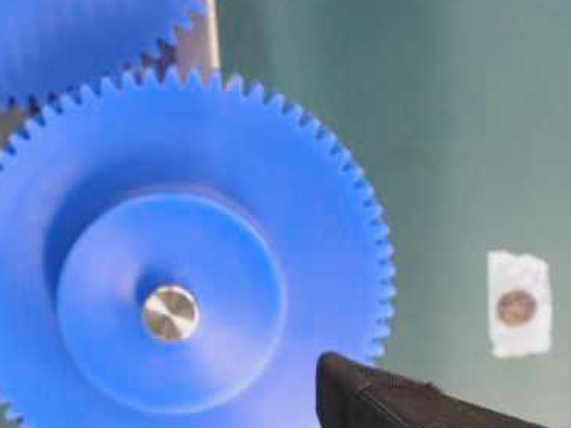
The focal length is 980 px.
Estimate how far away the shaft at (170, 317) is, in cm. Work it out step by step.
Real size ≈ 1.0 cm
Opposite edges: (170, 283), (170, 342)
Size in the image = 342 - 283 = 59 px
Depth = focal length · real size / size in the image = 980 · 1.0 / 59 = 16.6 cm
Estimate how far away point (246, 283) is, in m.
0.16
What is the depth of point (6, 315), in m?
0.17
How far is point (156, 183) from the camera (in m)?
0.17
